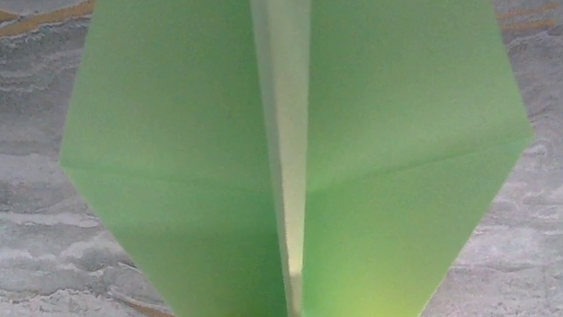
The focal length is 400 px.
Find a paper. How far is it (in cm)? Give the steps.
Pixel: (303, 116)
Endpoints: (63, 149), (521, 149)
Apparent size = 521 - 63 = 458 px
True size ≈ 11.4 cm
Distance from the camera = focal length · true size / apparent size = 400 · 11.4 / 458 = 10.0 cm
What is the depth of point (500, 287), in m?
0.112
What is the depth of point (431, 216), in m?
0.103
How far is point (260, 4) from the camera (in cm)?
8.5
